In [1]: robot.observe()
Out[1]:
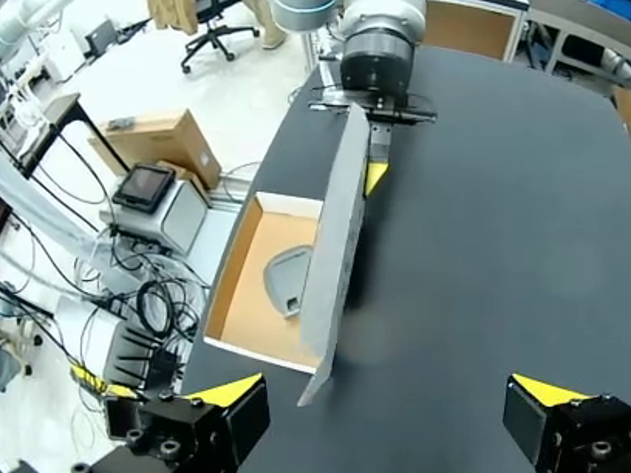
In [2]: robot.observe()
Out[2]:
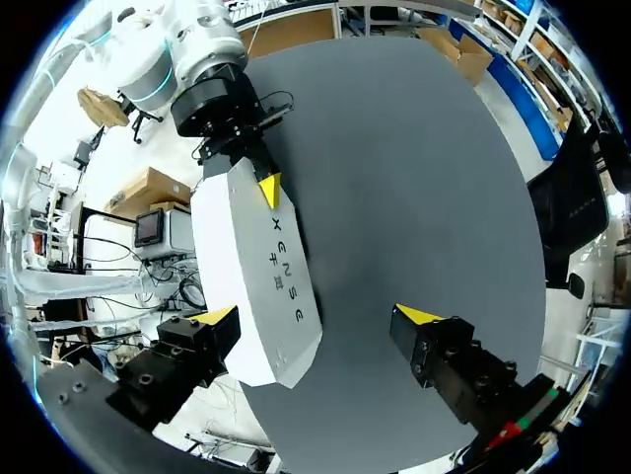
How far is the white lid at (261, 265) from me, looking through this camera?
approximately 182 millimeters
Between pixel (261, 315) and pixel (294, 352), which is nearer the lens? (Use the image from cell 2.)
pixel (261, 315)
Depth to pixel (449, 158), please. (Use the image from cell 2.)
approximately 313 millimeters
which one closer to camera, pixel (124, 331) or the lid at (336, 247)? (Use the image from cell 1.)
the lid at (336, 247)
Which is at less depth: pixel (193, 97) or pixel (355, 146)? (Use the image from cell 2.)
pixel (193, 97)
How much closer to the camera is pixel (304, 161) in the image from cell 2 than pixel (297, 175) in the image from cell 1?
132 millimeters
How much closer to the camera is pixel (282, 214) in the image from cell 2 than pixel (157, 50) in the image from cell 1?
2532 millimeters
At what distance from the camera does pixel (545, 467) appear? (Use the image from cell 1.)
approximately 54 millimeters
